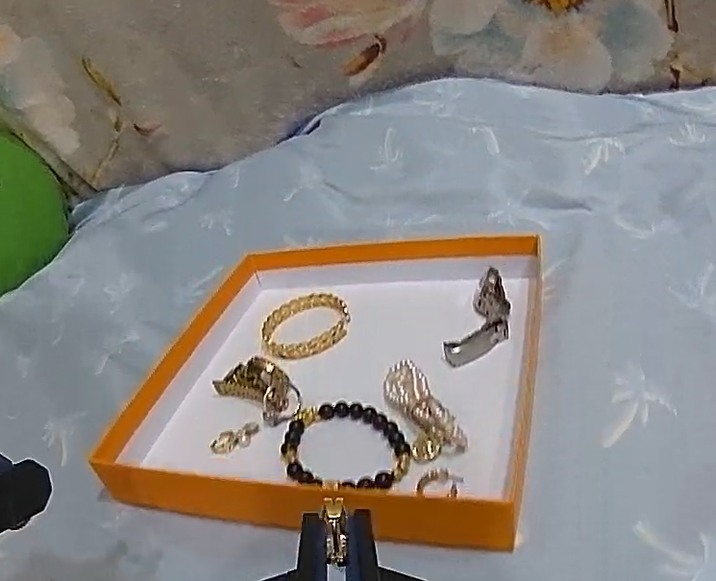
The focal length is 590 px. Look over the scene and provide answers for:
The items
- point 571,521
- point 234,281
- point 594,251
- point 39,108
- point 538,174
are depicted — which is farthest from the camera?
point 39,108

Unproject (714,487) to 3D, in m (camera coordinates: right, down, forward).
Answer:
(0.152, 0.076, 0.208)

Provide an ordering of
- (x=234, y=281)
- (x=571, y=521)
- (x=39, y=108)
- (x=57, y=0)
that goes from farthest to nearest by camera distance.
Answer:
(x=39, y=108) → (x=57, y=0) → (x=234, y=281) → (x=571, y=521)

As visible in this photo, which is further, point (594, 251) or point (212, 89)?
point (212, 89)

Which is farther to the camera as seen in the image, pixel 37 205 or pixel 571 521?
pixel 37 205

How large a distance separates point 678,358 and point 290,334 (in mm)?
235

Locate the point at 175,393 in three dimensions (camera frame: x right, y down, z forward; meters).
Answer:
(-0.108, 0.059, 0.338)

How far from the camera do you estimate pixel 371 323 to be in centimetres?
37.1

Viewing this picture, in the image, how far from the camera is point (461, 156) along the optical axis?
0.481m

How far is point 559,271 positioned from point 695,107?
0.872 ft

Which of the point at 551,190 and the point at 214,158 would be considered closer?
the point at 551,190

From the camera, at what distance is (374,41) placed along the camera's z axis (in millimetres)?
540

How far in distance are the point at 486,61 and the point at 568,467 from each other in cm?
41.5

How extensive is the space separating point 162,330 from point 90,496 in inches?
6.08

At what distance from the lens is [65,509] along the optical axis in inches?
11.20

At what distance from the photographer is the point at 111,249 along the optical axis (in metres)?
0.548

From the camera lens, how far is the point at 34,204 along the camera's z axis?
2.116 ft

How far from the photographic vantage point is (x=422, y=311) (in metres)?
0.367

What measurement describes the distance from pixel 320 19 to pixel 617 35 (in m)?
0.275

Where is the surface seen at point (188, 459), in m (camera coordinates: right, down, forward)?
(-0.091, 0.089, 0.300)

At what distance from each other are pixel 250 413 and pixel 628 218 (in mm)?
291

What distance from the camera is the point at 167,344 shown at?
40.5cm

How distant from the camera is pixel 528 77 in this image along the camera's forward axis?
0.529 meters
